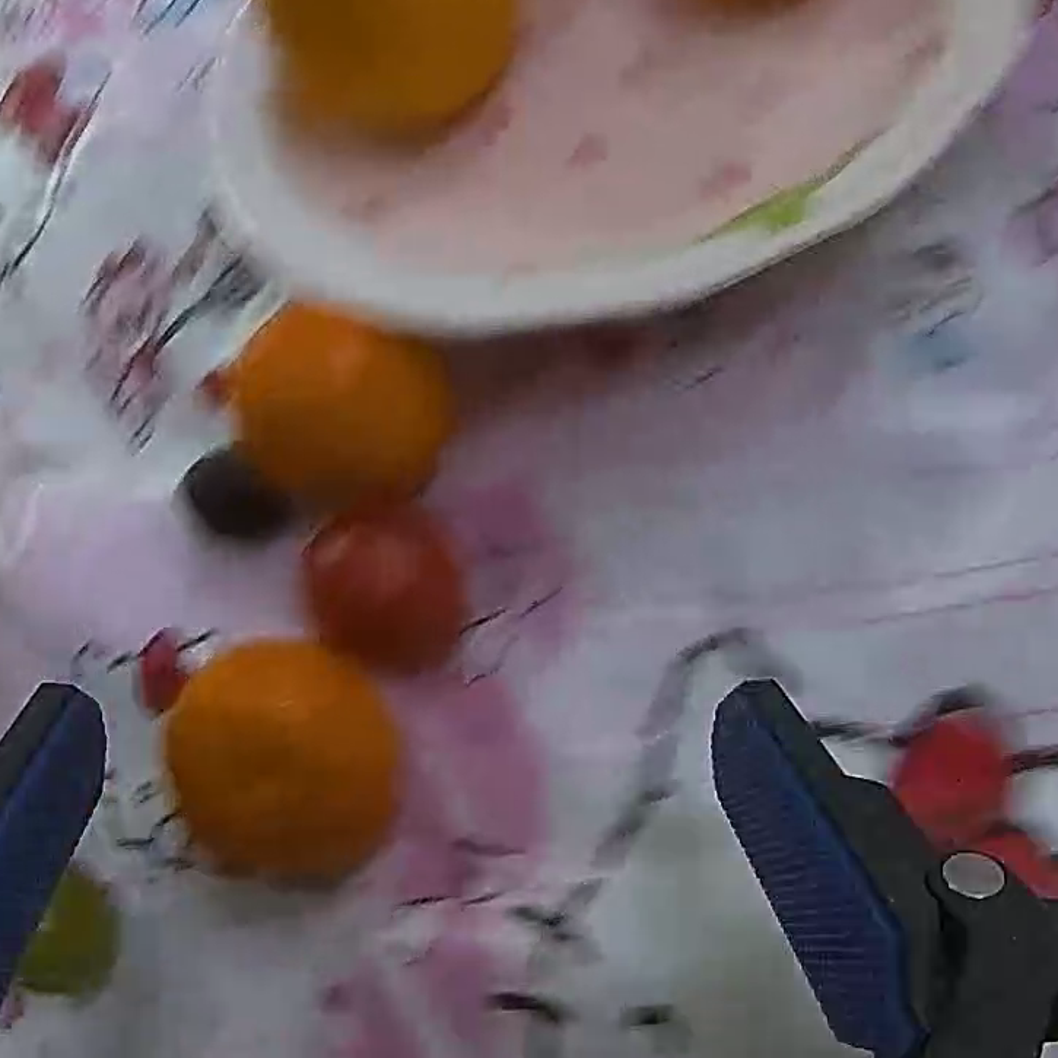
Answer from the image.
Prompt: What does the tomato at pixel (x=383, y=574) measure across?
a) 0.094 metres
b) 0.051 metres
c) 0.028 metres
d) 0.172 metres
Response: c

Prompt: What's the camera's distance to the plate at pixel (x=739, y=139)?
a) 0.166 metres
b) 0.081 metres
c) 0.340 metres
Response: a

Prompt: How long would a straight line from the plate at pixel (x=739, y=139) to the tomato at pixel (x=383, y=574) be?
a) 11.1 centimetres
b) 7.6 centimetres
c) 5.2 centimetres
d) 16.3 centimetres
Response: a

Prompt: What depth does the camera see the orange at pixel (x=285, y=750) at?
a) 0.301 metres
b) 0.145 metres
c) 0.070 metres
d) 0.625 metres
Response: b

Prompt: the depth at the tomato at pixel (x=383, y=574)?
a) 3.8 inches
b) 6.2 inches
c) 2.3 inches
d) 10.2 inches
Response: b

